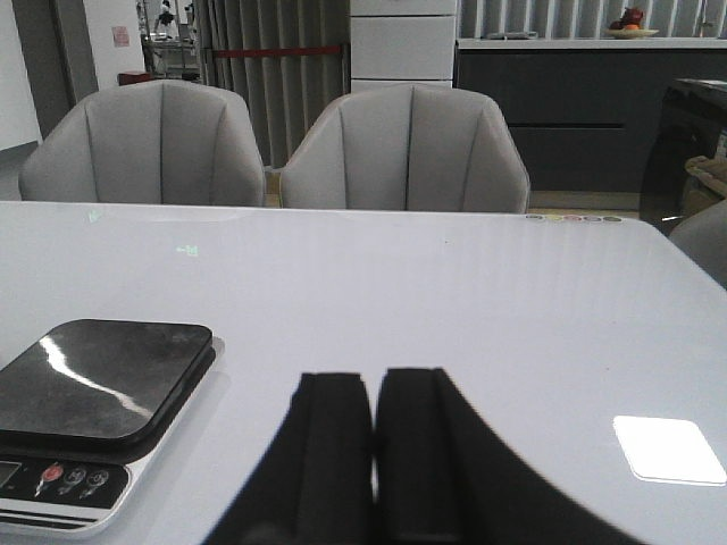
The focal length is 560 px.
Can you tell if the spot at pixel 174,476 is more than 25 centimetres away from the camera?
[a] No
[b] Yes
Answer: b
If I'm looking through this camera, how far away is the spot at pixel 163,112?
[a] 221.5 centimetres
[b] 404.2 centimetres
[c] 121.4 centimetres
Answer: c
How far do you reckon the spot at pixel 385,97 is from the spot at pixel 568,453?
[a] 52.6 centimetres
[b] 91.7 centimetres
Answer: b
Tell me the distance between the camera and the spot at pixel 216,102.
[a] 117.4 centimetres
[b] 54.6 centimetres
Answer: a
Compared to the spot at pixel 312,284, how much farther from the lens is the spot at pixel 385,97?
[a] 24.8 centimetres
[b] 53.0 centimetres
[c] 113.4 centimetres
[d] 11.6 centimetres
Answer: b
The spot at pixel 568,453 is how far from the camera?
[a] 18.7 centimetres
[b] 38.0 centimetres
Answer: b
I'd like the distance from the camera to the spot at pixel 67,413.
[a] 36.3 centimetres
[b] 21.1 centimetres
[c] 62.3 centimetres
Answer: a
